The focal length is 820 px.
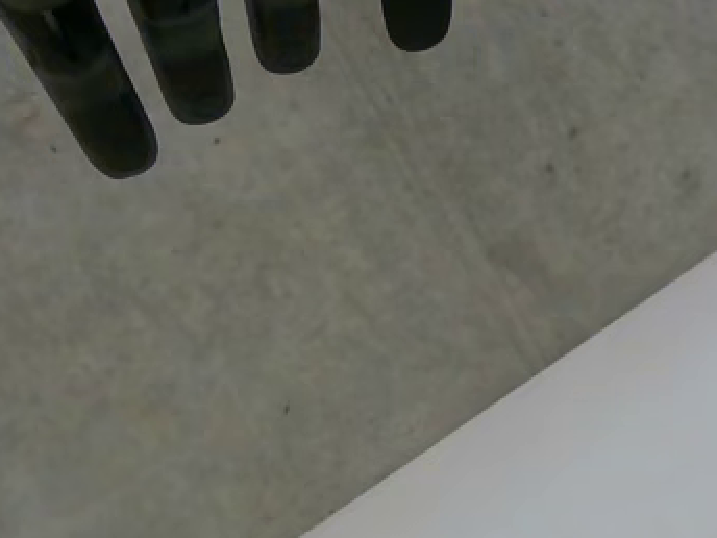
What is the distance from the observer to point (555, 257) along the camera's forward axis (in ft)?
2.382

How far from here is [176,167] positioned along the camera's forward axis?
0.683 metres

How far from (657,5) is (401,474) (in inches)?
18.74

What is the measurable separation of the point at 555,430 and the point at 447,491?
0.097 meters

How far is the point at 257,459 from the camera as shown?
2.270 feet

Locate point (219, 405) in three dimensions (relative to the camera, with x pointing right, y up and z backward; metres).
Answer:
(-0.115, -0.114, -0.688)

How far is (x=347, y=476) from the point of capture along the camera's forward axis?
70.1 cm

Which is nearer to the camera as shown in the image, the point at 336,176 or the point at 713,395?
the point at 713,395

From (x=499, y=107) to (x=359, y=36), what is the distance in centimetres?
13.2

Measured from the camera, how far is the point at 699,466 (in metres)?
0.502

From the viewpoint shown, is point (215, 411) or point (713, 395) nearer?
point (713, 395)

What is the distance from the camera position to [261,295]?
69.3cm

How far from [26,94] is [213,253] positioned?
182 mm

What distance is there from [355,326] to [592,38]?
329 millimetres

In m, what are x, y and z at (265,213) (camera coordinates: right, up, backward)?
(-0.075, 0.044, -0.692)

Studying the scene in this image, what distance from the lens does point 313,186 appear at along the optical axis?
697 mm

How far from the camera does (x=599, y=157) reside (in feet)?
2.398

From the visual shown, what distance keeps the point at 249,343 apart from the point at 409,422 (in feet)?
0.504

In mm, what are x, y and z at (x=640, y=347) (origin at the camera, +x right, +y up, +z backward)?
(237, -65, -667)

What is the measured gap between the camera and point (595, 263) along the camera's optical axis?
73.1cm
